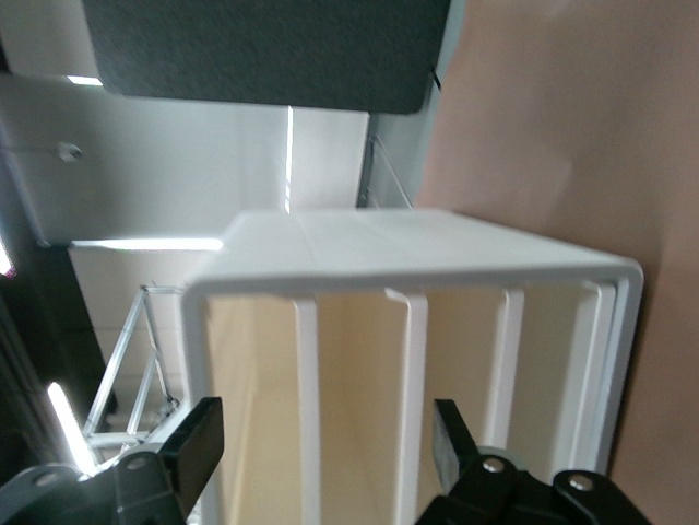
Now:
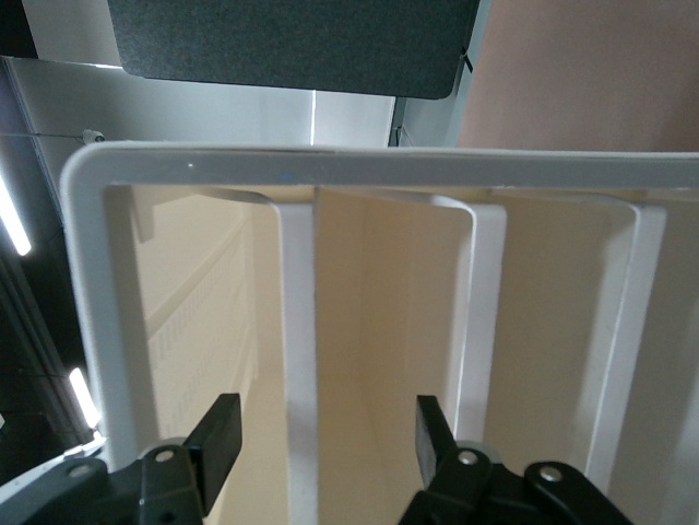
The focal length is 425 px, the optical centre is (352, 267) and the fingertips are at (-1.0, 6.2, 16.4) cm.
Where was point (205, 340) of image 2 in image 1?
[232, 370]
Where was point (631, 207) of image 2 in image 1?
[504, 291]
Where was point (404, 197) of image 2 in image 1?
[368, 292]
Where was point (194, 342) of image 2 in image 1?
[228, 374]
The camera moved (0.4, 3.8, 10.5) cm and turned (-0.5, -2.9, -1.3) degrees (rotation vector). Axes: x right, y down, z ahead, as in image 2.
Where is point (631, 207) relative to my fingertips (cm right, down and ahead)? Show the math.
In image 1: (504, 291)
Lens distortion: small
With the camera's turn undone = (504, 291) rotated by (0.5, 2.9, 1.3) degrees = (528, 291)
Disparity in x = 528 - 631 = -103 px
Pixels from centre = 528 - 352 = 176 px
Depth = (focal length × move right - pixels from centre × move ahead) / disparity = (425 × 0.4 - 176 × 10.5) / (-103) = (170 - 1848) / (-103) = -1678 / (-103) = 16.3 cm
Right of the camera = (x - centre x) × depth / focal length = (631 - 352) × 16.3 / 425 = 10.7 cm
Down from the camera = (y - centre y) × depth / focal length = (207 - 267) × 16.3 / 425 = -2.3 cm
Offset = (right, down, depth) - fingertips = (10.7, -2.3, 16.3) - (-1.0, 6.2, 16.4) = (11.7, -8.5, -0.1) cm
Between the fingers? no
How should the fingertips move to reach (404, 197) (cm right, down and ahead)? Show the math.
In image 1: (368, 292)
Lens distortion: small
With the camera's turn undone = (368, 292) rotated by (0.5, 2.9, 1.3) degrees = (389, 289)
Disparity in y = 289 - 197 = 92 px
Pixels from centre = 289 - 267 = 22 px
Depth = (focal length × move down - pixels from centre × move ahead) / disparity = (425 × 3.8 - 22 × 10.5) / 92 = (1615 - 231) / 92 = 1384 / 92 = 15.0 cm
Right of the camera = (x - centre x) × depth / focal length = (404 - 352) × 15.0 / 425 = 1.8 cm
Down from the camera = (y - centre y) × depth / focal length = (197 - 267) × 15.0 / 425 = -2.5 cm
Offset = (right, down, depth) - fingertips = (1.8, -2.5, 15.0) - (-1.0, 6.2, 16.4) = (2.8, -8.7, -1.4) cm
Between the fingers? no
